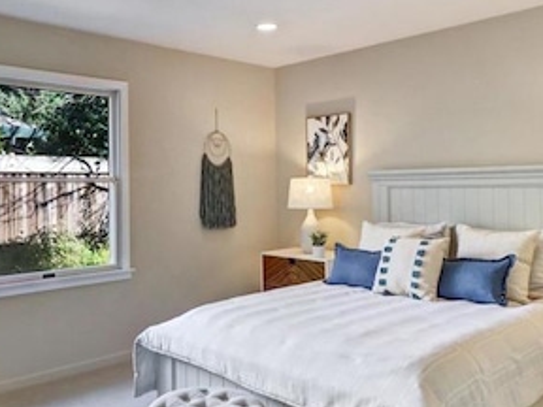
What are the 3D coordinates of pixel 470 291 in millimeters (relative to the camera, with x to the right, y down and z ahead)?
(1151, 511, 3280)

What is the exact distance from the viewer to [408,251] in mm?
3568

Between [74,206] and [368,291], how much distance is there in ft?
7.53

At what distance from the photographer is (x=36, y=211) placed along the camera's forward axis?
13.1 ft

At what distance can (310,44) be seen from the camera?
464 cm

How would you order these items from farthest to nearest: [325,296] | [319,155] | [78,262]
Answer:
1. [319,155]
2. [78,262]
3. [325,296]

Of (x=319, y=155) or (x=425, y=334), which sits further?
(x=319, y=155)

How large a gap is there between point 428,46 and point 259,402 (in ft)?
10.5

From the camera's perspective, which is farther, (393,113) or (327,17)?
(393,113)

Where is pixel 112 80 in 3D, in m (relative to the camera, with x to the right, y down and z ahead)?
(-1.26, -0.97, 4.27)

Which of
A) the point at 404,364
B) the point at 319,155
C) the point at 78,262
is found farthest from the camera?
the point at 319,155

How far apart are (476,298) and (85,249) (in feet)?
9.30

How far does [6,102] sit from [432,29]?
321cm

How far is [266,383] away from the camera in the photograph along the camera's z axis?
8.21 ft

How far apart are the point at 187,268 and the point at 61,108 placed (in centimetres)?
169

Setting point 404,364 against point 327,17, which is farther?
point 327,17

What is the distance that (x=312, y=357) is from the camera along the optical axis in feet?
7.96

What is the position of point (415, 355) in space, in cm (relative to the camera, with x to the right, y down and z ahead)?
(59, 62, 230)

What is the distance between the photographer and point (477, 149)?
13.7 feet

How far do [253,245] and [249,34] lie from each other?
2027 mm

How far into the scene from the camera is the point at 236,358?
263 cm

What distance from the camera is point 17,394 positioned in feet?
12.0

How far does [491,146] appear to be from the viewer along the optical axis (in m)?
4.11
